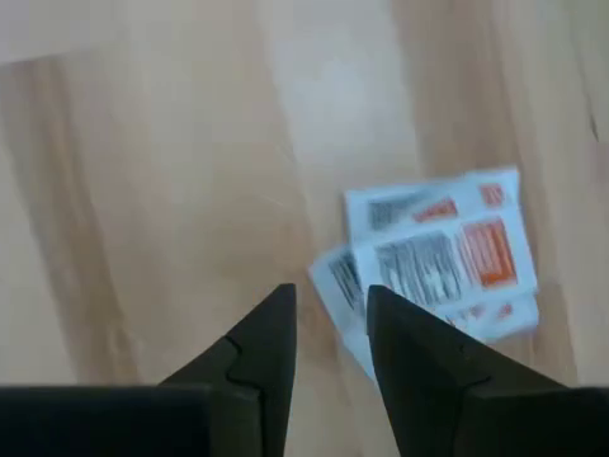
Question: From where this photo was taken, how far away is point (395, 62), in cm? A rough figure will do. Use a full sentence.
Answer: Measured from the camera, point (395, 62) is 15 centimetres away.

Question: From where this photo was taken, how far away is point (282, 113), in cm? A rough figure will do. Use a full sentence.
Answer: Measured from the camera, point (282, 113) is 14 centimetres away.

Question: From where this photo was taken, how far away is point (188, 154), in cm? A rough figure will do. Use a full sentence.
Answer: Measured from the camera, point (188, 154) is 14 centimetres away.

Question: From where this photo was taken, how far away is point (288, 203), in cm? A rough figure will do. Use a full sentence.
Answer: Measured from the camera, point (288, 203) is 14 centimetres away.

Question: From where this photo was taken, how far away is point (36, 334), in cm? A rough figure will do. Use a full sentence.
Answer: Measured from the camera, point (36, 334) is 13 centimetres away.

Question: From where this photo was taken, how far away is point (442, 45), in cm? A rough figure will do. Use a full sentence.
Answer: Measured from the camera, point (442, 45) is 15 centimetres away.

